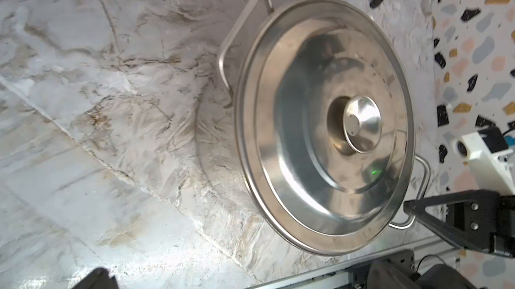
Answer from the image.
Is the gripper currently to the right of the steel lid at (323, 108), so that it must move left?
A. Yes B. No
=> B
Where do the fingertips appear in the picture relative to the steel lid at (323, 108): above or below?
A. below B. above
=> A
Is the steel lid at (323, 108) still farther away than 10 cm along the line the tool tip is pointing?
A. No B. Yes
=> B
